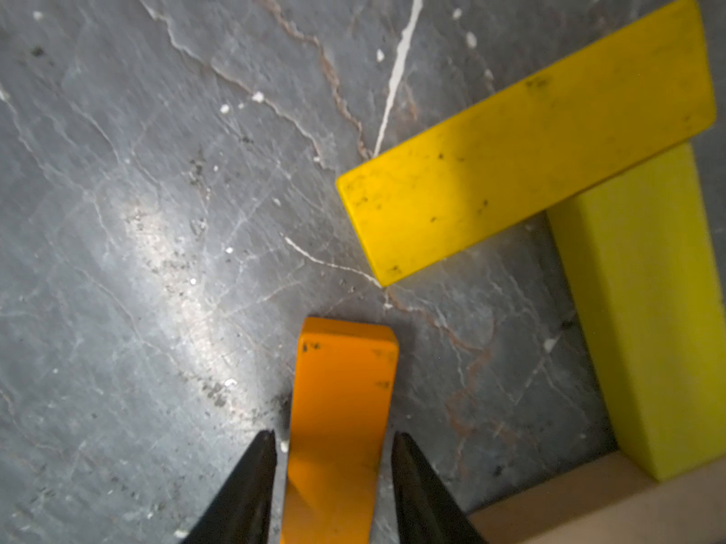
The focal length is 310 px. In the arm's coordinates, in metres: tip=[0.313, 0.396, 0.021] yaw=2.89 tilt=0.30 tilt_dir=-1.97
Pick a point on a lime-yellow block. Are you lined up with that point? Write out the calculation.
Lime-yellow block: at (645, 307)
Going straight down, the gripper lands at: (339, 446)
Gap right in the image: about 0.082 m
Gap up in the image: about 0.044 m
Image right, in the arm's axes = (cos(yaw), sin(yaw)) = (cos(2.89), sin(2.89)) = (-0.969, 0.249)
Image up, in the arm's axes = (-sin(yaw), cos(yaw)) = (-0.249, -0.969)
Move = gap right * image right + gap up * image up = 0.082 * (-0.969, 0.249) + 0.044 * (-0.249, -0.969) = (-0.090, -0.022) m
Goal = tip + move = (0.313, 0.396) + (-0.090, -0.022) = (0.223, 0.374) m
Distance to move = sqrt((-0.090)^2 + (-0.022)^2) = 0.093 m
Lined up (within 0.02 m)? 0.093 >= 0.02, so no
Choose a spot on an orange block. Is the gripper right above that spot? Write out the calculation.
Orange block: at (343, 386)
Going straight down, the gripper lands at: (339, 446)
Gap right in the image: about 0.000 m
Gap up in the image: about 0.024 m
Image right, in the arm's axes = (cos(yaw), sin(yaw)) = (cos(2.89), sin(2.89)) = (-0.969, 0.249)
Image up, in the arm's axes = (-sin(yaw), cos(yaw)) = (-0.249, -0.969)
Move = gap right * image right + gap up * image up = 0.000 * (-0.969, 0.249) + 0.024 * (-0.249, -0.969) = (-0.006, -0.023) m
Goal = tip + move = (0.313, 0.396) + (-0.006, -0.023) = (0.307, 0.373) m
Distance to move = sqrt((-0.006)^2 + (-0.023)^2) = 0.024 m
Lined up (within 0.02 m)? 0.024 >= 0.02, so no
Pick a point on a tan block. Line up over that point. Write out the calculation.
Tan block: at (625, 498)
Going straight down, the gripper lands at: (339, 446)
Gap right in the image: about 0.087 m
Gap up in the image: about -0.013 m
Image right, in the arm's axes = (cos(yaw), sin(yaw)) = (cos(2.89), sin(2.89)) = (-0.969, 0.249)
Image up, in the arm's axes = (-sin(yaw), cos(yaw)) = (-0.249, -0.969)
Move = gap right * image right + gap up * image up = 0.087 * (-0.969, 0.249) + (-0.013) * (-0.249, -0.969) = (-0.081, 0.034) m
Goal = tip + move = (0.313, 0.396) + (-0.081, 0.034) = (0.232, 0.430) m
Distance to move = sqrt((-0.081)^2 + 0.034^2) = 0.088 m
Lined up before the move (within 0.02 m)? 0.088 >= 0.02, so no
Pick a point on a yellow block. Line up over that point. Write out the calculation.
Yellow block: at (526, 142)
Going straight down, the gripper lands at: (339, 446)
Gap right in the image: about 0.043 m
Gap up in the image: about 0.082 m
Image right, in the arm's axes = (cos(yaw), sin(yaw)) = (cos(2.89), sin(2.89)) = (-0.969, 0.249)
Image up, in the arm's axes = (-sin(yaw), cos(yaw)) = (-0.249, -0.969)
Move = gap right * image right + gap up * image up = 0.043 * (-0.969, 0.249) + 0.082 * (-0.249, -0.969) = (-0.062, -0.069) m
Goal = tip + move = (0.313, 0.396) + (-0.062, -0.069) = (0.251, 0.327) m
Distance to move = sqrt((-0.062)^2 + (-0.069)^2) = 0.093 m
Lined up before the move (within 0.02 m)? 0.093 >= 0.02, so no
